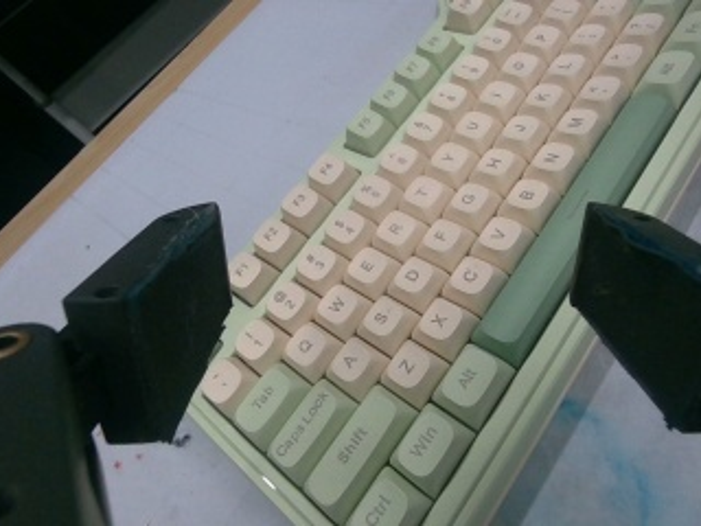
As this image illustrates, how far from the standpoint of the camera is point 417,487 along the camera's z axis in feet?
0.459

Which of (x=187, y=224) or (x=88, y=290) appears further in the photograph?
(x=187, y=224)

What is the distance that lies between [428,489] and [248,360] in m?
0.080

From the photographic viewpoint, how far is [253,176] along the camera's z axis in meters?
0.298

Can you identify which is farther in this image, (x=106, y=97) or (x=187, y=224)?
(x=106, y=97)

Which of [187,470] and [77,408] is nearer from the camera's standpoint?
[77,408]

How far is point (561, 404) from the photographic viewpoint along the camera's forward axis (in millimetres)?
156

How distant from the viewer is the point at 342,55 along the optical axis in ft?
1.080

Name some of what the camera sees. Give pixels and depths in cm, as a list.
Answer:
- keyboard (428,250): 17.6 cm

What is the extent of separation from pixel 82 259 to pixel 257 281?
192 millimetres

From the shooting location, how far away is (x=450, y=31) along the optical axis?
0.241 m

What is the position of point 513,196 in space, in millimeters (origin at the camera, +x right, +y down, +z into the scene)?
(60, -25, 172)

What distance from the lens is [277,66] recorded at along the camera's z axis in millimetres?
358

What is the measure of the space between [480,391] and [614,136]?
0.107 metres

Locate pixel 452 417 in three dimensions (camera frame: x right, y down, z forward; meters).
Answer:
(0.032, 0.049, 0.148)

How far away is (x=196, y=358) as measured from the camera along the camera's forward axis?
9.0 cm

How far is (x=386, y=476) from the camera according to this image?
142 millimetres

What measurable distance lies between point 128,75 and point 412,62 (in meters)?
1.581
